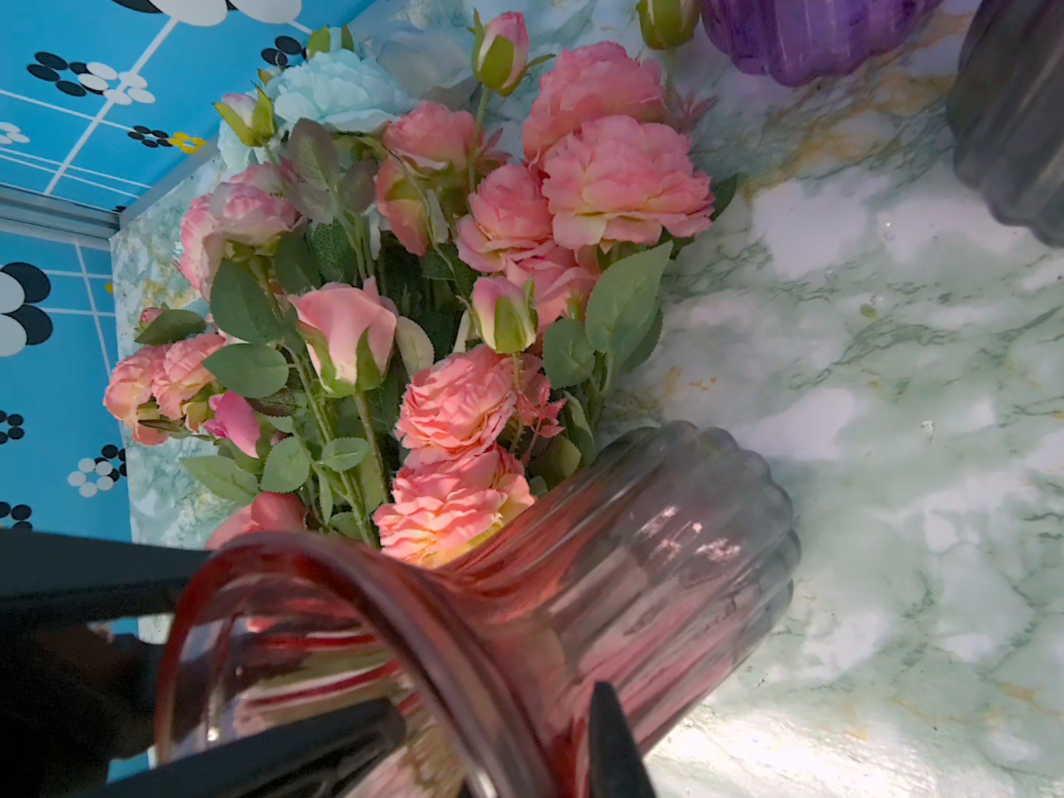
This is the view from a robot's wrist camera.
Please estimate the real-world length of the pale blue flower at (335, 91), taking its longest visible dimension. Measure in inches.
My estimate is 3 inches.
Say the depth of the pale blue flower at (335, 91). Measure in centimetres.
It's about 25 centimetres away.
